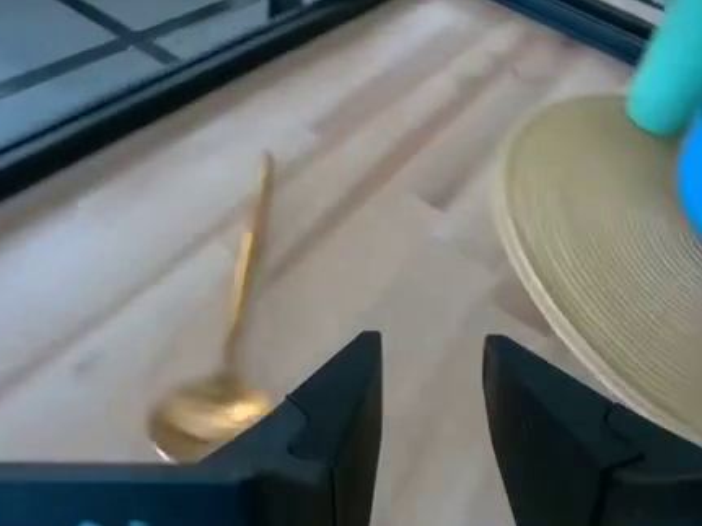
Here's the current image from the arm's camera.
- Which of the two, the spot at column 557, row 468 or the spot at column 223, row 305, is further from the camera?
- the spot at column 223, row 305
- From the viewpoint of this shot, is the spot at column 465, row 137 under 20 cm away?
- no
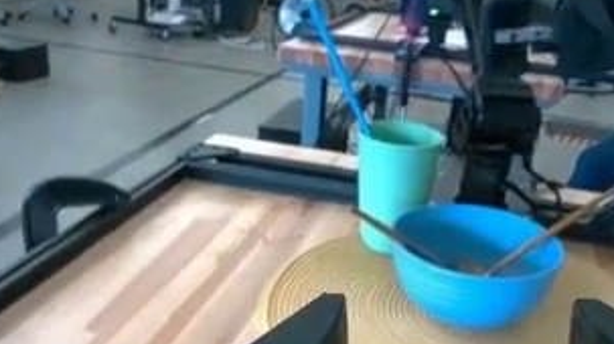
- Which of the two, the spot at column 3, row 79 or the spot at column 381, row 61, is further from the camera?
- the spot at column 3, row 79
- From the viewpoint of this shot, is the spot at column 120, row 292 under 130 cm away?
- yes
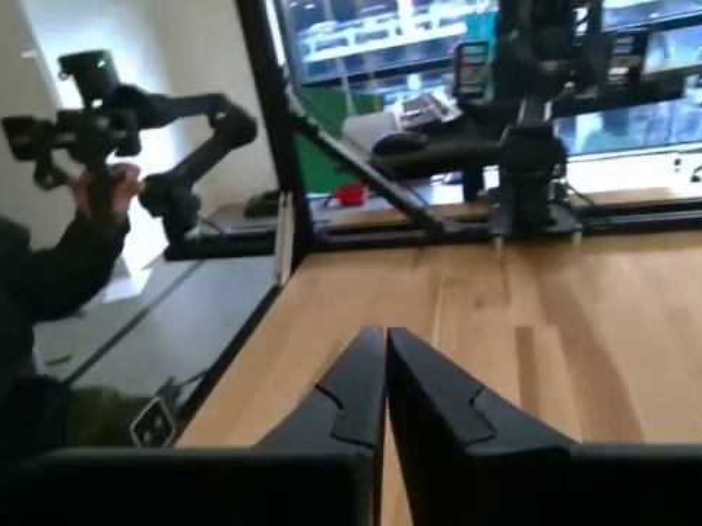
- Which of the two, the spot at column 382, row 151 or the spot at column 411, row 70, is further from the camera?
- the spot at column 411, row 70
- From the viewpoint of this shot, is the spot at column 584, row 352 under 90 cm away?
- yes
